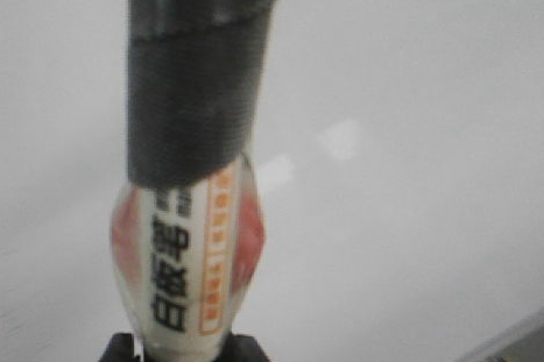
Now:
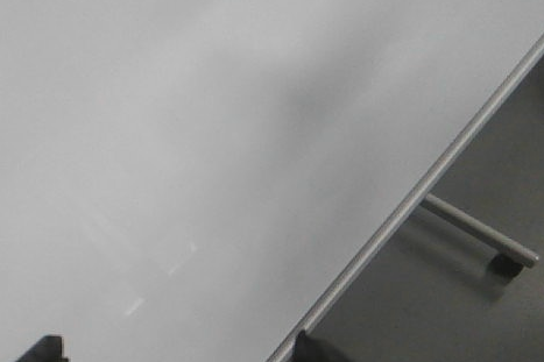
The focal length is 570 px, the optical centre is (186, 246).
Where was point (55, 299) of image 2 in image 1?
[331, 243]
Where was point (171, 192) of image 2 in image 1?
[505, 145]
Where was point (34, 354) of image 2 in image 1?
on the gripper
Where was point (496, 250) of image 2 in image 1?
out of view
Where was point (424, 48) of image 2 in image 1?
out of view
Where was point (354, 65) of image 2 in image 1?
out of view
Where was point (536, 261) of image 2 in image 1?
out of view
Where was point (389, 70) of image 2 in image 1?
out of view
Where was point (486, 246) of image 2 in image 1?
out of view
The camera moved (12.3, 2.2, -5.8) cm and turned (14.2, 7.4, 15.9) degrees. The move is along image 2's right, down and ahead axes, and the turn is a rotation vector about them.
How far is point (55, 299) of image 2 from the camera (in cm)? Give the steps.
Same point in image 1: (331, 243)
Lens distortion: small
With the camera's turn undone = (331, 243) rotated by (-14.2, -7.4, -15.9) degrees = (271, 354)
Parallax in x = 271 − 55 = 216 px
Pixels from centre = 271 − 186 = 85 px
Depth = (focal length × move right − pixels from centre × move ahead) ÷ parallax = (570 × 12.3 − 85 × (-5.8)) ÷ 216 = (7011 − (-493)) ÷ 216 = 7504 ÷ 216 = 34.7 cm
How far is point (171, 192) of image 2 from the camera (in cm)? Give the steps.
Same point in image 1: (505, 145)
Lens distortion: small
With the camera's turn undone = (505, 145) rotated by (-14.2, -7.4, -15.9) degrees = (390, 221)
Parallax in x = 390 − 171 = 219 px
Pixels from centre = 390 − 186 = 204 px
Depth = (focal length × move right − pixels from centre × move ahead) ÷ parallax = (570 × 12.3 − 204 × (-5.8)) ÷ 219 = (7011 − (-1183.2)) ÷ 219 = 8194.2 ÷ 219 = 37.4 cm
